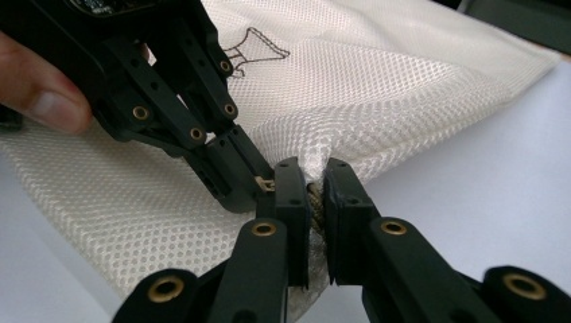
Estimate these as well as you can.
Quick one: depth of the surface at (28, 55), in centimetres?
10.2cm.
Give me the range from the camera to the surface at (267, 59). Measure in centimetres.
28.0cm.
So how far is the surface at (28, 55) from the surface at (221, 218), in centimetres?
10.1cm.
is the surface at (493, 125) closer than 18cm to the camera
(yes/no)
No.
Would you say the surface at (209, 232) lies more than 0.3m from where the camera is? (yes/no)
No.
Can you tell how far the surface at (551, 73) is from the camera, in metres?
0.305m.
